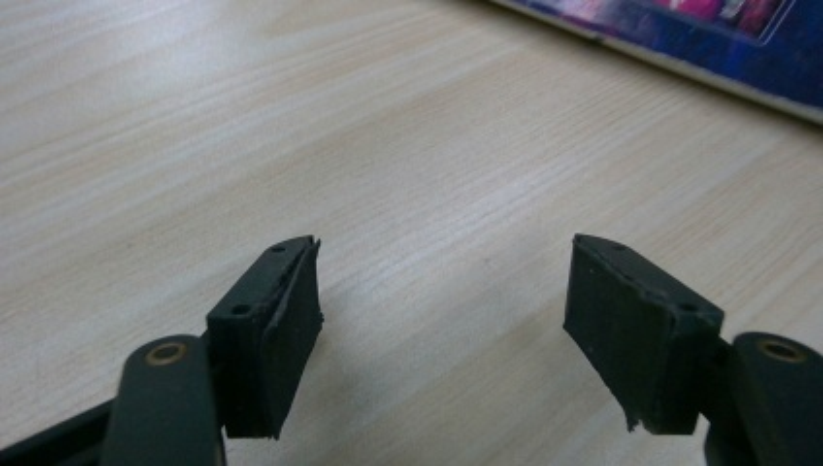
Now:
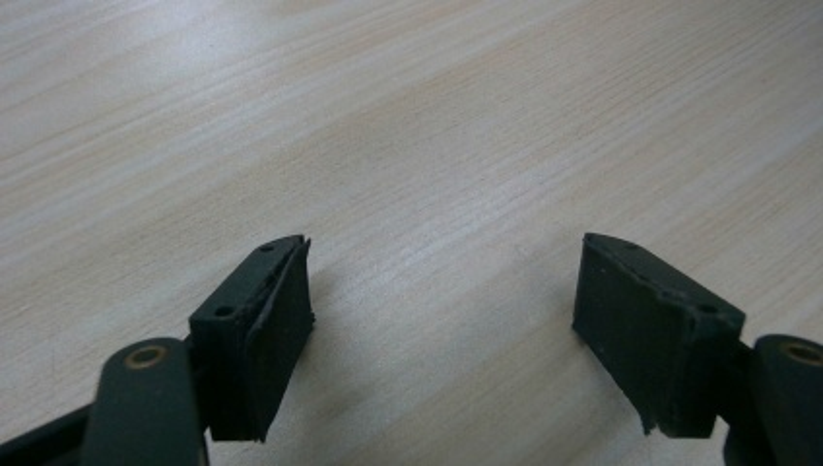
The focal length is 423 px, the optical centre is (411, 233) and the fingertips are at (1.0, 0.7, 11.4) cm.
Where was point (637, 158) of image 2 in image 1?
[597, 181]
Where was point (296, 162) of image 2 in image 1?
[281, 176]
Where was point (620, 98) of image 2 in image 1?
[582, 125]
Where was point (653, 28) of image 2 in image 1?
[613, 62]
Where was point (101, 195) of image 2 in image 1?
[89, 204]
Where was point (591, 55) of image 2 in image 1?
[557, 84]
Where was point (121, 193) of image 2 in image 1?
[108, 202]
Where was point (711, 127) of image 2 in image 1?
[662, 154]
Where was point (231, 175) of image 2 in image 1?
[219, 188]
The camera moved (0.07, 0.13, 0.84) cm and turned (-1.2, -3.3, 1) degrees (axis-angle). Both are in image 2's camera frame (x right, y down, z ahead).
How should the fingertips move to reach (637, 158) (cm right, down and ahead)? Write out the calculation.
Same point in image 1: (597, 181)
Lens distortion: small, but there's too little parallax to triangulate reliably
Depth by eye ~ 12.6 cm
Right of the camera = (x - centre x) * depth / focal length = (637 - 411) * 12.6 / 423 = 6.7 cm
Down from the camera = (y - centre y) * depth / focal length = (158 - 233) * 12.6 / 423 = -2.2 cm
Offset = (right, down, depth) - fingertips = (6.7, -2.2, 12.6) - (1.0, 0.7, 11.4) = (5.7, -2.9, 1.2) cm
Is that point where the fingertips would close? no
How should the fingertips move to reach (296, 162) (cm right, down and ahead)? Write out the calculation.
Same point in image 1: (281, 176)
Lens distortion: small
Corrected for the turn = (281, 176) rotated by (1.2, 3.3, -1) degrees = (306, 170)
Shift in x = 306 - 296 = 10 px
Pixels from centre = 306 - 411 = -105 px
Depth = (focal length * move right - pixels from centre * move ahead) / shift = (423 * 0.07 - (-105) * 0.84) / 10 = (29.61 - (-88.2)) / 10 = 117.81 / 10 = 11.8 cm
Right of the camera = (x - centre x) * depth / focal length = (296 - 411) * 11.8 / 423 = -3.2 cm
Down from the camera = (y - centre y) * depth / focal length = (162 - 233) * 11.8 / 423 = -2.0 cm
Offset = (right, down, depth) - fingertips = (-3.2, -2.0, 11.8) - (1.0, 0.7, 11.4) = (-4.2, -2.7, 0.4) cm
Is that point where the fingertips would close? no
